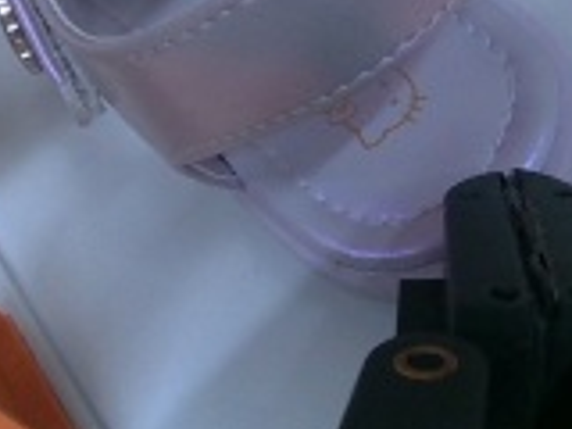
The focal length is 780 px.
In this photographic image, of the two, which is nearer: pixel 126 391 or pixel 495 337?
pixel 495 337

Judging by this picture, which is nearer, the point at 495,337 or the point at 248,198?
the point at 495,337

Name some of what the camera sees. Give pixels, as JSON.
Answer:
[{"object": "pink sandal", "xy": [277, 33]}]

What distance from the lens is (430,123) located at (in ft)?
0.329

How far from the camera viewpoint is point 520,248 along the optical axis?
0.268ft

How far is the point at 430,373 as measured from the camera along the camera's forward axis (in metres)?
0.068

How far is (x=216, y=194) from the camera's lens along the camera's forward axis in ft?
0.483

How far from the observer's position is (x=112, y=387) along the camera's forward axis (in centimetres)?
13.9

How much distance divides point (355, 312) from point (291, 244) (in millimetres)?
17

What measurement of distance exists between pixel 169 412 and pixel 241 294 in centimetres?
2.2

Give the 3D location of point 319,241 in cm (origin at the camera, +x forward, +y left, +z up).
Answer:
(10.8, -0.5, -0.4)

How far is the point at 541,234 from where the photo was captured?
82 mm

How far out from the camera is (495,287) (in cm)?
7.5

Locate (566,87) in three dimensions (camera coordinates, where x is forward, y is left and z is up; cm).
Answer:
(11.5, -4.3, 2.0)

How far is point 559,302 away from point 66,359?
9.9 centimetres

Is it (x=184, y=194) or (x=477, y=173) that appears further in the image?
(x=184, y=194)

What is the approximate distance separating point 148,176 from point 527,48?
3.10 inches

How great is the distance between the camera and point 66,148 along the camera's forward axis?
169mm
